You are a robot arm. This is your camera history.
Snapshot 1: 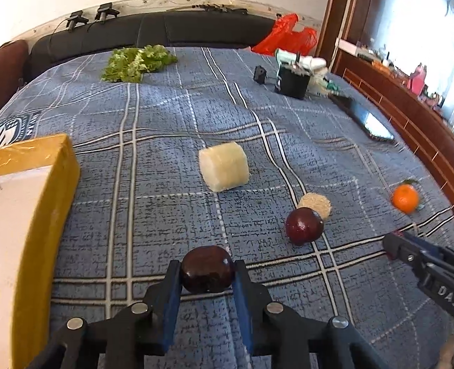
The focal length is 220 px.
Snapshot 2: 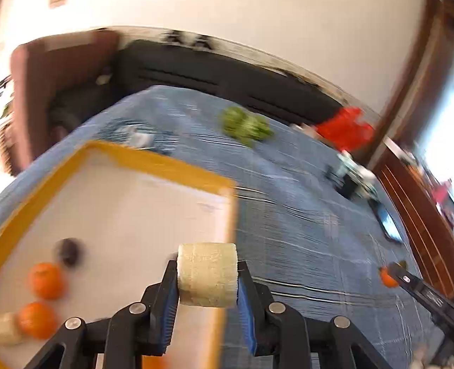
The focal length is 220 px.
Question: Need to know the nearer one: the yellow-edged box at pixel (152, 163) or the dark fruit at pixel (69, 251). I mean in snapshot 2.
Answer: the dark fruit

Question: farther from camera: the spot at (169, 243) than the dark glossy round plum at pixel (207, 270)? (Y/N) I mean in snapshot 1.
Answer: Y

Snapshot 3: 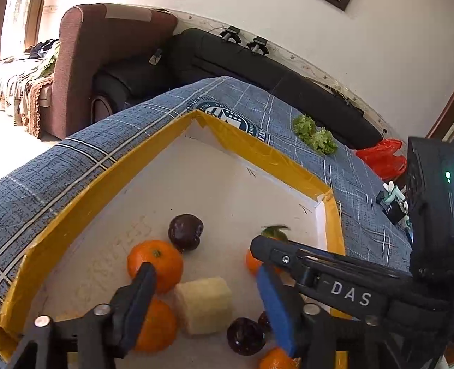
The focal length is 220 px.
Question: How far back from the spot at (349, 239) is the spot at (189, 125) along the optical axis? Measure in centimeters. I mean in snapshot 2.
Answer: 14.0 centimetres

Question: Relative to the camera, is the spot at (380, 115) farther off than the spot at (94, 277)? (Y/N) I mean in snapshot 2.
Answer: Y

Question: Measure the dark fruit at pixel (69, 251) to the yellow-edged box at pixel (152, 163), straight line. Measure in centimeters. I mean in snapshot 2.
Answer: 17.1 centimetres

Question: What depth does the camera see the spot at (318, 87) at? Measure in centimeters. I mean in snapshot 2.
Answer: 151.1 centimetres

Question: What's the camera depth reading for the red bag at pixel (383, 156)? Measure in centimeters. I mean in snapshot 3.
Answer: 106.0 centimetres

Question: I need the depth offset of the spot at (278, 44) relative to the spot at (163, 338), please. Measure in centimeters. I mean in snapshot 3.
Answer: 130.1 centimetres

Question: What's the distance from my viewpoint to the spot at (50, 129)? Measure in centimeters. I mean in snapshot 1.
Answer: 20.9 centimetres

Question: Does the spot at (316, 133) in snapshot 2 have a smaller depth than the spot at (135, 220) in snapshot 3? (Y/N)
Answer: N

